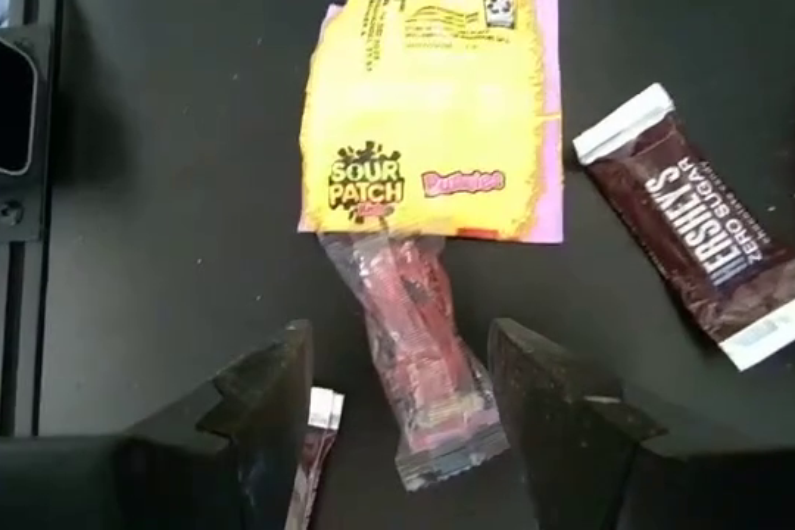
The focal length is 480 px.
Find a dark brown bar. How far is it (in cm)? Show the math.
Pixel: (711, 242)
Edges: (605, 118), (794, 340)
Size in the image = √((794 − 605)² + (340 − 118)²) = 292 px
Real size ≈ 7.6 cm
Depth = focal length × real size ÷ size in the image = 480 × 7.6 ÷ 292 = 12.5 cm
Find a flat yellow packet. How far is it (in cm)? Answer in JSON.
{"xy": [424, 125], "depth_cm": 13.8}
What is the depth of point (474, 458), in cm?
12.9
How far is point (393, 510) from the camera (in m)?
0.140
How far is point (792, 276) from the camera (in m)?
0.125
